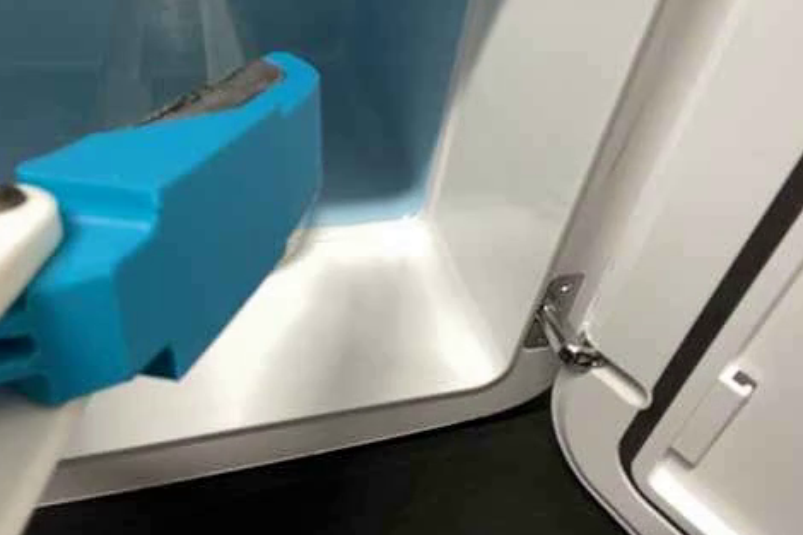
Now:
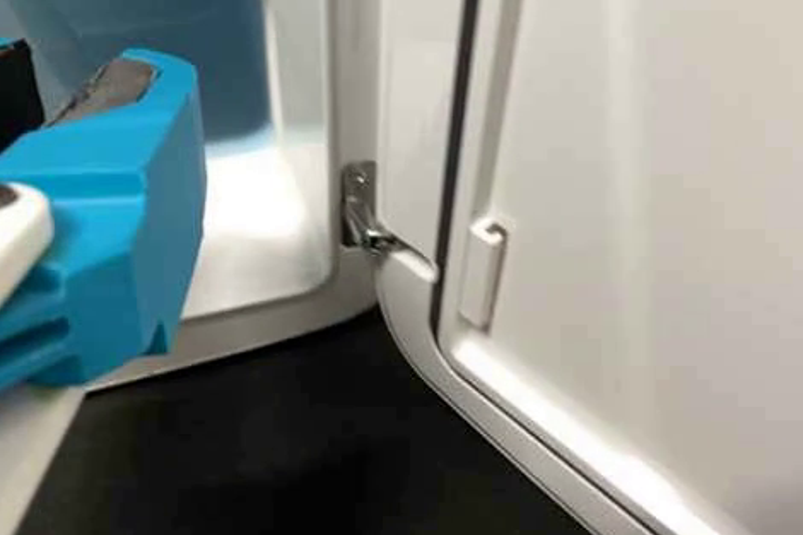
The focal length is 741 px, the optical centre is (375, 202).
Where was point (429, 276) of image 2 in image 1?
[638, 402]
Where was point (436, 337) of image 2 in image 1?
[627, 459]
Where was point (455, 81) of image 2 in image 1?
[752, 236]
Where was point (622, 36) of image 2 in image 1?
out of view
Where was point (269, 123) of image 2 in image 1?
[417, 192]
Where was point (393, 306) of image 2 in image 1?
[572, 417]
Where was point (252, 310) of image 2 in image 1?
[420, 400]
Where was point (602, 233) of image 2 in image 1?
out of view
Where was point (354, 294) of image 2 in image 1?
[519, 390]
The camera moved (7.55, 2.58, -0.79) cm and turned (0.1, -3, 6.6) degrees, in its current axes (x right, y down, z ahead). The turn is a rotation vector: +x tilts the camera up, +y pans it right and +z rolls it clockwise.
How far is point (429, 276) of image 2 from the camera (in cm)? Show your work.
In image 1: (638, 402)
Lens distortion: small
With the camera's turn undone = (638, 402) rotated by (-0.1, 3, -6.6) degrees = (705, 373)
Parallax in x = 705 − 429 = 276 px
Pixels from centre = 705 − 375 = 330 px
Depth = (focal length × move right − pixels from centre × move ahead) / parallax = (741 × 7.55 − 330 × (-0.79)) / 276 = (5594.55 − (-260.7)) / 276 = 5855.25 / 276 = 21.2 cm
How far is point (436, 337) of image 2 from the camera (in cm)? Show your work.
In image 1: (627, 459)
Lens distortion: small
With the camera's turn undone = (627, 459) rotated by (-0.1, 3, -6.6) degrees = (700, 432)
Parallax in x = 700 − 436 = 264 px
Pixels from centre = 700 − 375 = 325 px
Depth = (focal length × move right − pixels from centre × move ahead) / parallax = (741 × 7.55 − 325 × (-0.79)) / 264 = (5594.55 − (-256.75)) / 264 = 5851.3 / 264 = 22.2 cm
